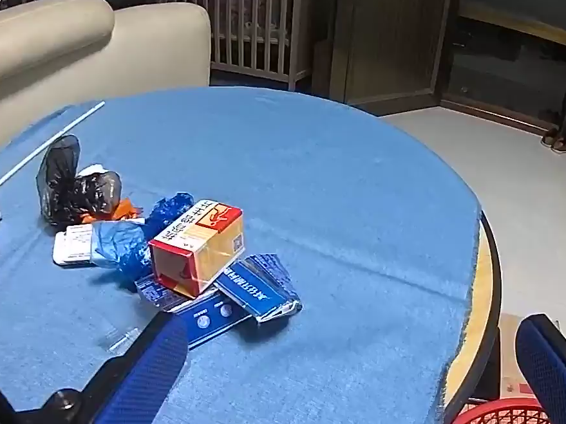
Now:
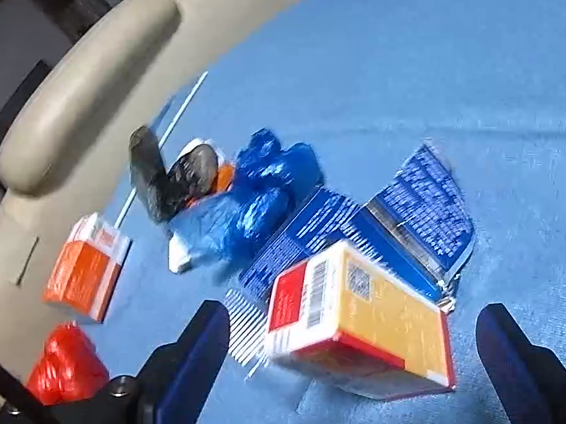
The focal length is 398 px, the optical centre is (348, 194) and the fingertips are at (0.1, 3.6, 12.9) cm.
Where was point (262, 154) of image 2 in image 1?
[180, 211]
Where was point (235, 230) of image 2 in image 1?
[135, 254]
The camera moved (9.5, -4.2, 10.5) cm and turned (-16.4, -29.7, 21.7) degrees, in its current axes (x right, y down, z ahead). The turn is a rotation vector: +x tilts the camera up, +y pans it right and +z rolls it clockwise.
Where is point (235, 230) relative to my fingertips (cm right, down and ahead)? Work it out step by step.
Same point in image 1: (135, 254)
Lens distortion: too large to triangulate
Depth by eye ~ 29.5 cm
Right of the camera ~ -8.7 cm
Down from the camera ~ 2.8 cm
From the fingertips = (right, down, depth) - fingertips = (-8.7, 2.8, 29.5) - (0.1, 3.6, 12.9) = (-8.8, -0.8, 16.6) cm
If I closed now, would that point be between the fingertips? no
